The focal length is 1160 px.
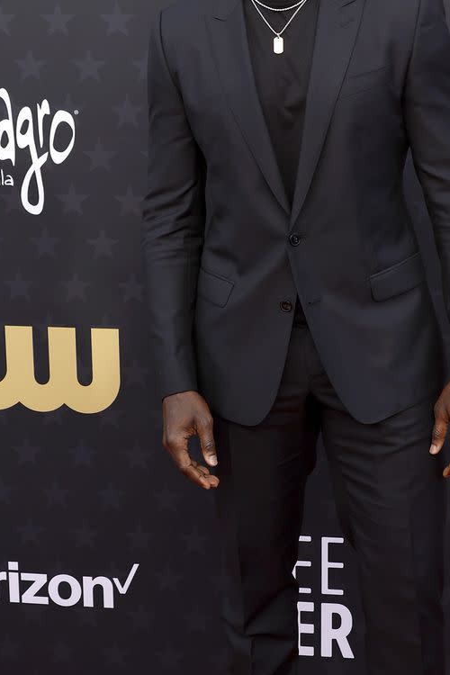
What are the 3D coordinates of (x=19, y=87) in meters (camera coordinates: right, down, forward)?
(-0.48, -0.59, 2.76)

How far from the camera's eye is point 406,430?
207 centimetres

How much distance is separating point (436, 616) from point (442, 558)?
11 centimetres

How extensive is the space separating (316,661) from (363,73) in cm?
156

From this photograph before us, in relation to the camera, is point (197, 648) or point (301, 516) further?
point (197, 648)

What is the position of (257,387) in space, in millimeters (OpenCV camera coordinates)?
(60, 91, 2114)

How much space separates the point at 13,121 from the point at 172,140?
757 millimetres

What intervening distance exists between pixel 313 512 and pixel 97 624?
0.65m

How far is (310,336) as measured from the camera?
2075 mm

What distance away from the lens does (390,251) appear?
2.07 metres

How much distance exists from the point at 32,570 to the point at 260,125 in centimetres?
149

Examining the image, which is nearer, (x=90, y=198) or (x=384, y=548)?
(x=384, y=548)

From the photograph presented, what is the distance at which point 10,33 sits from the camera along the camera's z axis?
2.74 meters

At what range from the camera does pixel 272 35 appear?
2.04 metres

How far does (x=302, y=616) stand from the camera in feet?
9.42

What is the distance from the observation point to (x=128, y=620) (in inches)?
117

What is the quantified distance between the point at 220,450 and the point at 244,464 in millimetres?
71

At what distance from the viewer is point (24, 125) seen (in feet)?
9.09

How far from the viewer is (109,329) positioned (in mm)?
2828

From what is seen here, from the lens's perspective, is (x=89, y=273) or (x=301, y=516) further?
(x=89, y=273)

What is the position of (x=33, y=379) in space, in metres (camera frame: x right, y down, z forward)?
(-0.47, 0.10, 2.90)
